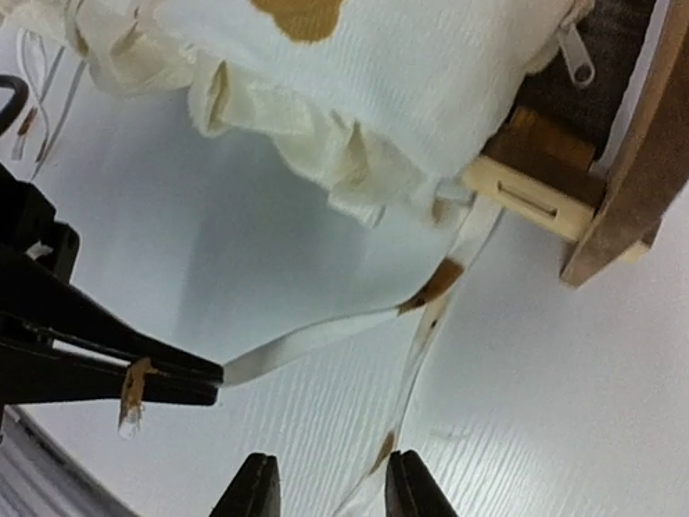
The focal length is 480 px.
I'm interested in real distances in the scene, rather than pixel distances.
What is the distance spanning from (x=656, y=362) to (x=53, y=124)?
49.2 cm

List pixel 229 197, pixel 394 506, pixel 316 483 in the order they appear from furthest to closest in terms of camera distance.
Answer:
pixel 229 197 → pixel 316 483 → pixel 394 506

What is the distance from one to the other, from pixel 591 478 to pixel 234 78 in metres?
0.23

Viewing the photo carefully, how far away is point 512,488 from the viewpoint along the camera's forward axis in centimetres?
20.2

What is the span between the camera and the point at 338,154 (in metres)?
0.14

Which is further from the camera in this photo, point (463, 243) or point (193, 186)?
point (193, 186)

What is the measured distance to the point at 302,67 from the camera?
11.5 centimetres

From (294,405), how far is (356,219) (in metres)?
0.10

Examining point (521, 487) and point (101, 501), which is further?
point (101, 501)

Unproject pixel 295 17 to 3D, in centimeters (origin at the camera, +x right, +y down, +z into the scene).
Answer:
(-1.2, -6.0, 10.9)

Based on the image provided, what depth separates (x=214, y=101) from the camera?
0.469 feet

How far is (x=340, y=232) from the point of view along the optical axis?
0.833ft

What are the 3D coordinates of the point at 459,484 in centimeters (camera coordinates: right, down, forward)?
(5.6, 11.1, 21.2)

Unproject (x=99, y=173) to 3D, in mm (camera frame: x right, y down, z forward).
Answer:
(-193, -65, 337)

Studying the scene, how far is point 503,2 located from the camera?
0.312 feet

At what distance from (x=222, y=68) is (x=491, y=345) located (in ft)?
0.55

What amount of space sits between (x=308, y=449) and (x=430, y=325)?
94mm

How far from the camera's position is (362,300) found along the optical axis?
0.800ft

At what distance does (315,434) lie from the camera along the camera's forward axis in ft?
0.80

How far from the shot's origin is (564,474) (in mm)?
194

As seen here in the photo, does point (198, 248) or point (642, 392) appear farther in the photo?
point (198, 248)

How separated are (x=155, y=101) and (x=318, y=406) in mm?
247

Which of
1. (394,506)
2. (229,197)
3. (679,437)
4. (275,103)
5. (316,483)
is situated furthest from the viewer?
(229,197)
